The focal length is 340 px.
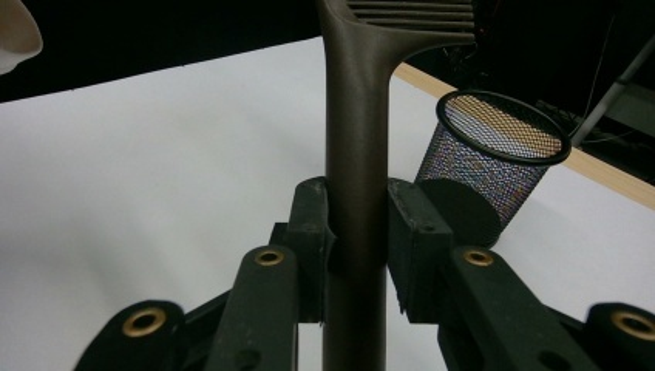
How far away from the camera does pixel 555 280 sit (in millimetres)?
256

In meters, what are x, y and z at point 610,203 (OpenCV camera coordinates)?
(0.284, 0.018, 0.333)

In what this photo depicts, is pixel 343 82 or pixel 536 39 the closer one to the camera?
pixel 343 82

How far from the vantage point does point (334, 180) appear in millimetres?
80

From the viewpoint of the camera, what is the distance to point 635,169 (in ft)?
4.961

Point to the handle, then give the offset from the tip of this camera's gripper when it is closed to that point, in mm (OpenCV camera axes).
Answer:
(356, 192), offset (-2, -5, -34)

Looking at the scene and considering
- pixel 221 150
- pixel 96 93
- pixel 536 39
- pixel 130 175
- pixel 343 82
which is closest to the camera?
pixel 343 82

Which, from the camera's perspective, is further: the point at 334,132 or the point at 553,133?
the point at 553,133

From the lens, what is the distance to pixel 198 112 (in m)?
0.366

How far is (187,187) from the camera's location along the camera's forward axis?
284mm

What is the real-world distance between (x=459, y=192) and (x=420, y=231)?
17.8cm

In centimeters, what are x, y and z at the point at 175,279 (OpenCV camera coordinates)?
(-10.1, 6.3, 22.3)

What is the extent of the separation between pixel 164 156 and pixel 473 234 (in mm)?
273

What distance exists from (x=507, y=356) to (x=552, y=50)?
5.423 ft

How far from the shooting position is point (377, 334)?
8.4cm

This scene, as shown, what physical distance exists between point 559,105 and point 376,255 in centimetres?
202.7

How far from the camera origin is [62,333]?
19.1 cm

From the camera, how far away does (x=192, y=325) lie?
6.2 centimetres
